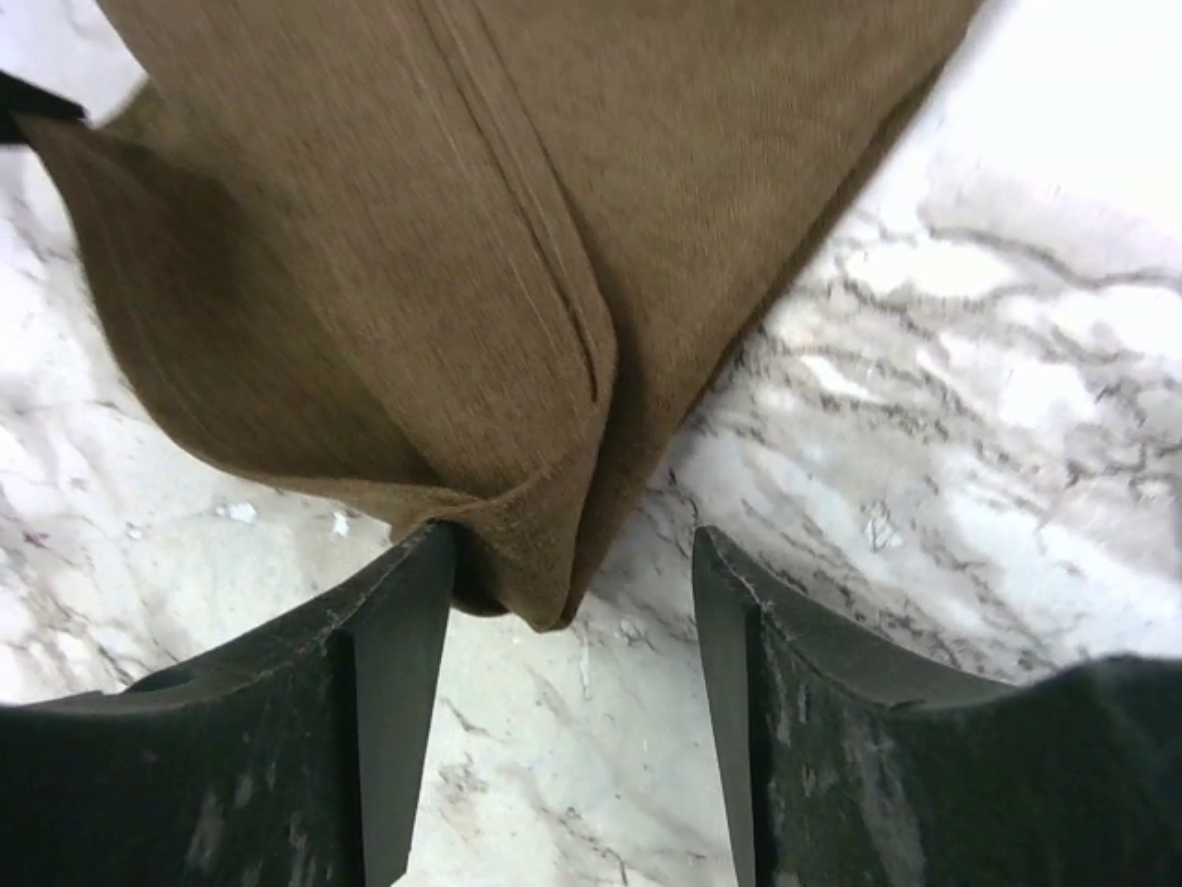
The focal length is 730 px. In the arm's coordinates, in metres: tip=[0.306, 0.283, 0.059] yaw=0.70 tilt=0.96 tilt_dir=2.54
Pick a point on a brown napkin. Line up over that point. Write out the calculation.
Brown napkin: pixel (429, 259)
Where the gripper would land: (642, 528)
Gap right in the image: about -0.051 m
Gap up in the image: about 0.073 m
Image right, in the arm's axes = (cos(yaw), sin(yaw)) = (cos(0.70), sin(0.70)) = (0.765, 0.644)
Image up, in the arm's axes = (-sin(yaw), cos(yaw)) = (-0.644, 0.765)
Move = gap right * image right + gap up * image up = -0.051 * (0.765, 0.644) + 0.073 * (-0.644, 0.765) = (-0.086, 0.023) m
Goal = tip + move = (0.306, 0.283) + (-0.086, 0.023) = (0.220, 0.306) m
Distance to move = sqrt((-0.086)^2 + 0.023^2) = 0.089 m
Lined up to begin with (within 0.02 m)? 0.089 >= 0.02, so no
